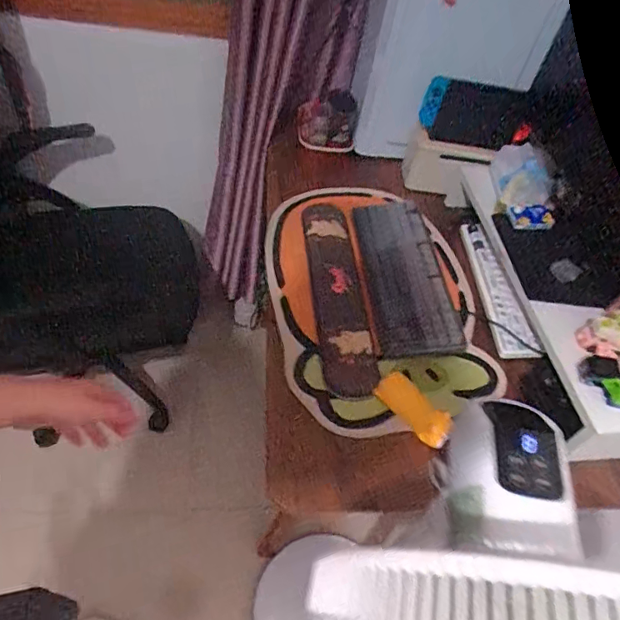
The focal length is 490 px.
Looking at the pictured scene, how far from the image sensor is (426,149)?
3.416 feet

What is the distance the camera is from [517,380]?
0.817 meters

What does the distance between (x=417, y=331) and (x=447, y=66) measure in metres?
0.659

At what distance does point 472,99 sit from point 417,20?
0.186 meters

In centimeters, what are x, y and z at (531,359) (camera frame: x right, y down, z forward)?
(37.2, 8.3, 82.5)

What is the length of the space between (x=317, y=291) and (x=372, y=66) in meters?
0.481

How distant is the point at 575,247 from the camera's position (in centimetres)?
84.3

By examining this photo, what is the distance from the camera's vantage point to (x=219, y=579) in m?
1.340

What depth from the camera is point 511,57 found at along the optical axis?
1.103 meters

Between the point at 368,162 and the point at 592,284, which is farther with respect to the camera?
the point at 368,162

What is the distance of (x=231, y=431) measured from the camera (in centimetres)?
137.9

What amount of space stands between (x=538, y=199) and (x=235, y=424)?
948 millimetres

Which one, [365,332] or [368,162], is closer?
[365,332]

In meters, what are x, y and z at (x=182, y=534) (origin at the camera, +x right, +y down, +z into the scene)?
(-0.353, 0.623, 1.361)

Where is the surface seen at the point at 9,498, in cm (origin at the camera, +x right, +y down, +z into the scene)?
(-77.9, 49.0, 127.3)

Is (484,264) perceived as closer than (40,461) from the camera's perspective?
Yes

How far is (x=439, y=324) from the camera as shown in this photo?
0.815m

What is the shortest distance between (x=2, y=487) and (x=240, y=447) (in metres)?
0.611

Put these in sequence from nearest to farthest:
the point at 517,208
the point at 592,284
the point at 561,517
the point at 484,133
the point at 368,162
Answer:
the point at 561,517 → the point at 592,284 → the point at 517,208 → the point at 484,133 → the point at 368,162

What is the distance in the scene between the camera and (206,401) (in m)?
1.369

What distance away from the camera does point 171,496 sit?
1372 mm

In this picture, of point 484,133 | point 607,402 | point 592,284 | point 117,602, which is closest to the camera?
point 607,402

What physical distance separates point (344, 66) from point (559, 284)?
2.176 feet
